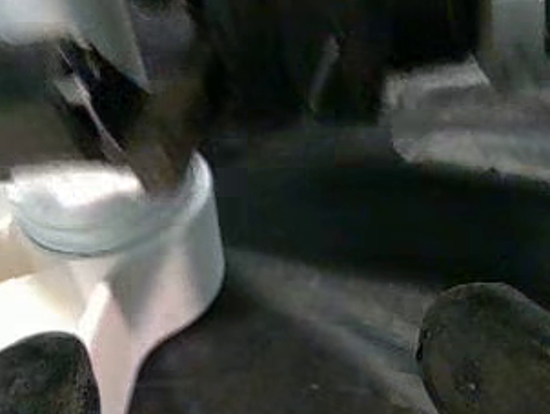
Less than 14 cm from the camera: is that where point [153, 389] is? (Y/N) N.
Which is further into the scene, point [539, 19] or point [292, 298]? That would be point [292, 298].
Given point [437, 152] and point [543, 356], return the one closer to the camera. Point [543, 356] is closer.
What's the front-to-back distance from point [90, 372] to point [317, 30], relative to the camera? Close to 3.9 cm.
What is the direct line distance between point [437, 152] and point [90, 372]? Estimated: 18.4 cm.
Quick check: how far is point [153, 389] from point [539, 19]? Roughly 13.3 cm.
